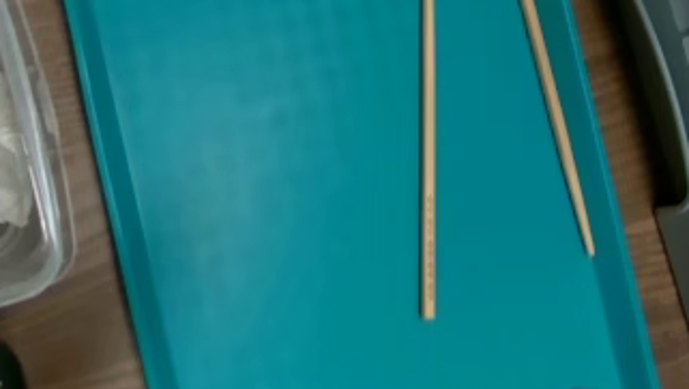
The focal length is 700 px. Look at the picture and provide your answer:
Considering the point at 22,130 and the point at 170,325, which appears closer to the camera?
the point at 22,130

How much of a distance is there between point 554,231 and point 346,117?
153mm

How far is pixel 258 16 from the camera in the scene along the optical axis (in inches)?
16.02

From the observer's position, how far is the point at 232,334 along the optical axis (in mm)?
397

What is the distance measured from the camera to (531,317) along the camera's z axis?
0.463 metres

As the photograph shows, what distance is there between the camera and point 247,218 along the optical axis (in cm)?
40.2

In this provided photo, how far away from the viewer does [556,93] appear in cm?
47.0

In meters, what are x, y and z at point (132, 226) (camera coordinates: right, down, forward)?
(-0.118, 0.018, 0.376)

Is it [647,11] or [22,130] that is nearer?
[22,130]

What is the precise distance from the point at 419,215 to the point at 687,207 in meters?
0.169

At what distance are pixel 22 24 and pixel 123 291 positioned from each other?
0.159 meters

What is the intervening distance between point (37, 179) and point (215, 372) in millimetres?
164

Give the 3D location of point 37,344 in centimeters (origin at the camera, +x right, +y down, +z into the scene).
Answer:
(-16.8, 8.3, 36.2)

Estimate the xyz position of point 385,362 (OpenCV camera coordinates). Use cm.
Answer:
(2.2, 9.9, 42.9)

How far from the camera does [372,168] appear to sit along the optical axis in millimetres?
429

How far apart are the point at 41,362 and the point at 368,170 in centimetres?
21.8

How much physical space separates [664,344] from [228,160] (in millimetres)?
311

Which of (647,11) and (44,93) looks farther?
(647,11)

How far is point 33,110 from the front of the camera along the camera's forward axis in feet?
0.897

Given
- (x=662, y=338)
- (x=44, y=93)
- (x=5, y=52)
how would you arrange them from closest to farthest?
(x=5, y=52)
(x=44, y=93)
(x=662, y=338)

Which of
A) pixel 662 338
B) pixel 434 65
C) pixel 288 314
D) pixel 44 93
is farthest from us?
pixel 662 338

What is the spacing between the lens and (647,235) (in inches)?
19.59

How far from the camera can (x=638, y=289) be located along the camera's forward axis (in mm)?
478
